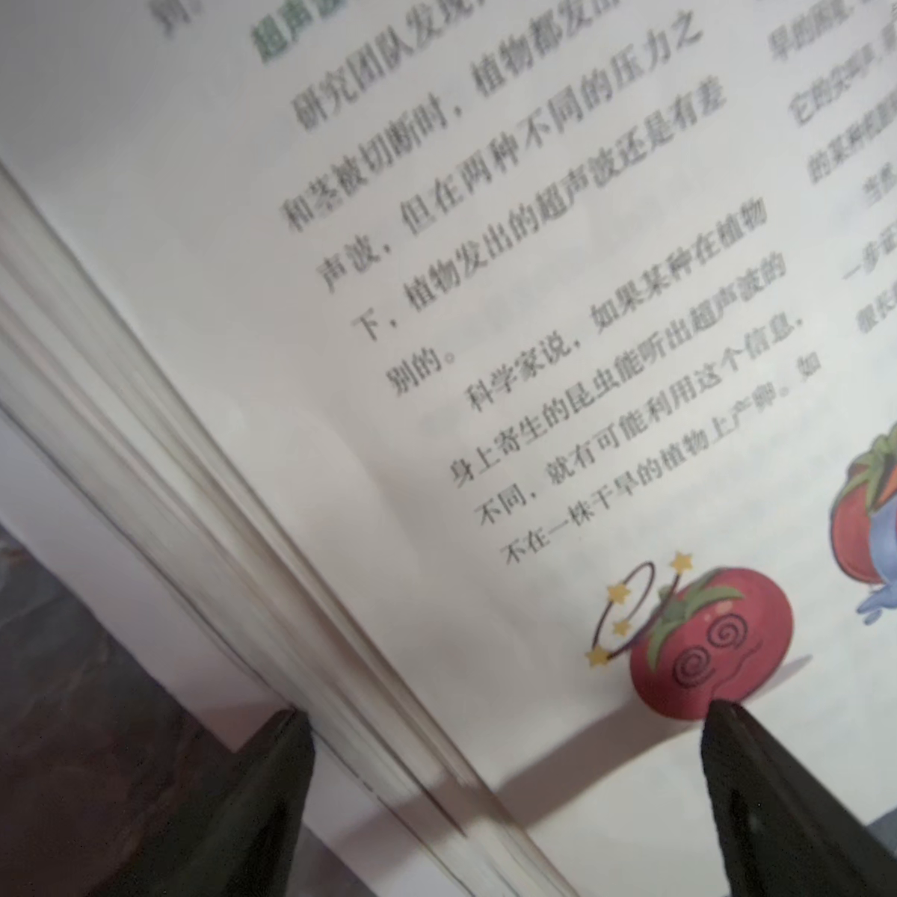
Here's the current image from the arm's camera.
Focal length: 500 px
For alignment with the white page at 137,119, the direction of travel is left.
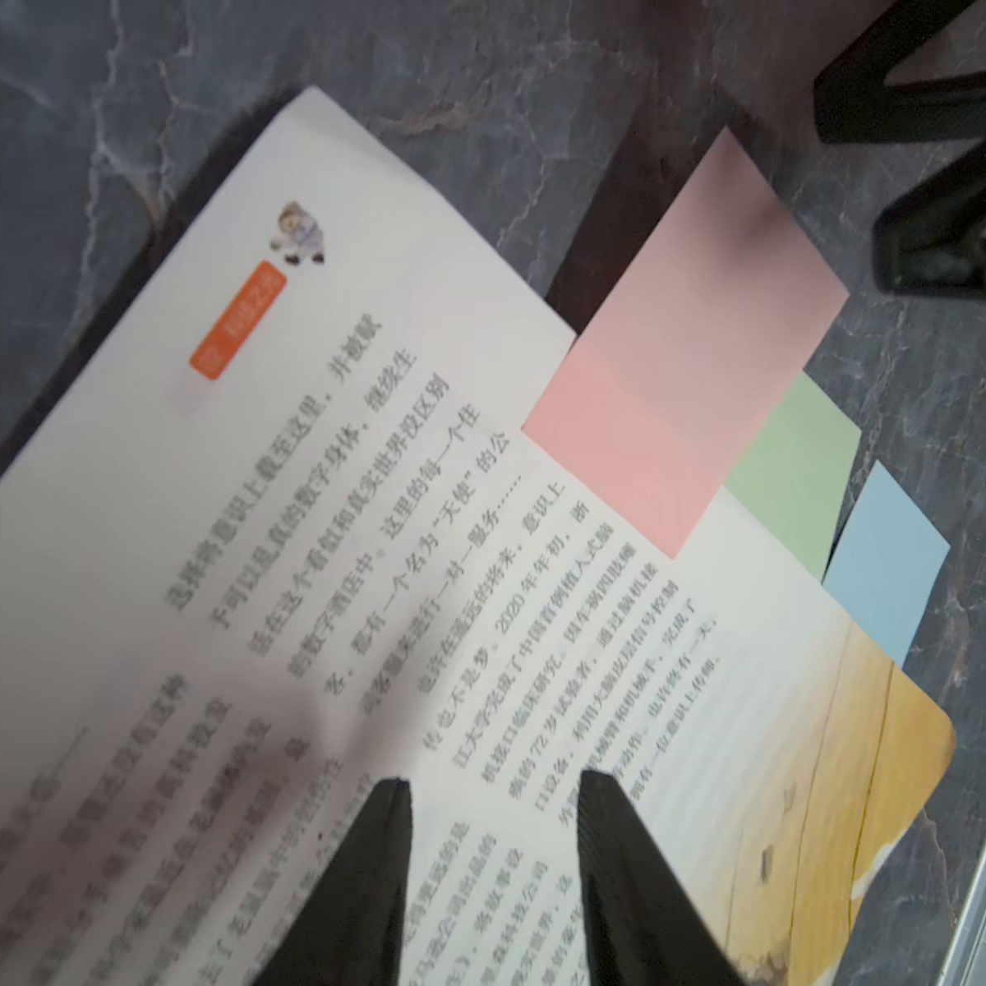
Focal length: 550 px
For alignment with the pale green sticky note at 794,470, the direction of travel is right.
